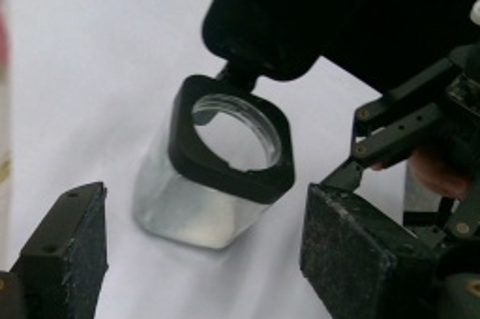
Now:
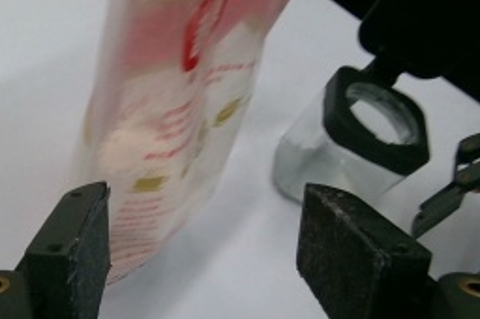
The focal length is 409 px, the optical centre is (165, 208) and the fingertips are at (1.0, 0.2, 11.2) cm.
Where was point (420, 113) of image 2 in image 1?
[285, 122]
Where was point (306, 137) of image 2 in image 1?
[159, 166]
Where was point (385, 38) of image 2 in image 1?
[236, 37]
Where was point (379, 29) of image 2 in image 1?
[227, 26]
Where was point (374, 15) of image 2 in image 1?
[217, 10]
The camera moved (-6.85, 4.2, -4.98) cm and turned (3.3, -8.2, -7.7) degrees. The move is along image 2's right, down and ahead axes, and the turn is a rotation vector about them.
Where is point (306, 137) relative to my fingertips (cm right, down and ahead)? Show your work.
Same point in image 1: (159, 166)
Lens distortion: small
Corrected for the turn = (159, 166) rotated by (-3.3, 8.2, 7.7) degrees = (222, 193)
Shift in x = 222 − 306 = -84 px
Pixels from centre = 222 − 165 = 57 px
Depth = (focal length × move right − pixels from centre × move ahead) / shift = (409 × (-6.85) − 57 × (-4.98)) / (-84) = (-2801.65 − (-283.86)) / (-84) = -2517.79 / (-84) = 30.0 cm
Right of the camera = (x − centre x) × depth / focal length = (306 − 165) × 30.0 / 409 = 10.3 cm
Down from the camera = (y − centre y) × depth / focal length = (137 − 208) × 30.0 / 409 = -5.2 cm
From the fingertips = (right, down, depth) − fingertips = (10.3, -5.2, 30.0) − (1.0, 0.2, 11.2) = (9.3, -5.4, 18.8) cm
Between the fingers? no
